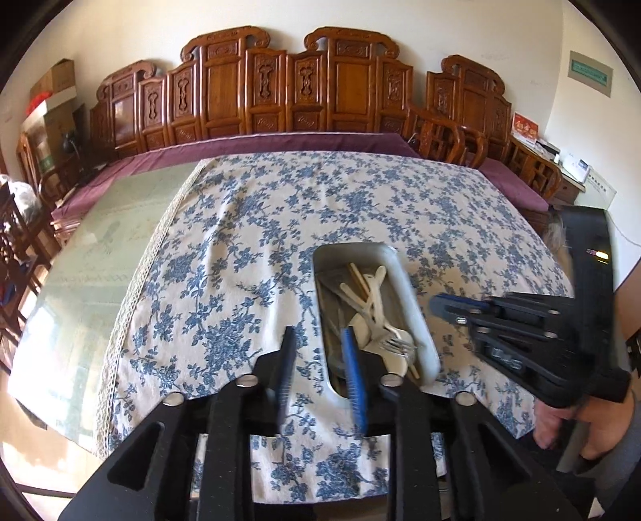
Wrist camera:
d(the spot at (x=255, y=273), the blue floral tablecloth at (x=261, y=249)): 0.053 meters
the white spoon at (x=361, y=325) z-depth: 0.294 meters
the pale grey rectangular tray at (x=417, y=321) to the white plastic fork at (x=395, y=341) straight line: 0.036 meters
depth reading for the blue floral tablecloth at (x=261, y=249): 0.402 meters
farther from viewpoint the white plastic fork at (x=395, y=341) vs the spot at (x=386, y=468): the white plastic fork at (x=395, y=341)
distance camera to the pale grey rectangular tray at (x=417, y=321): 0.277 meters
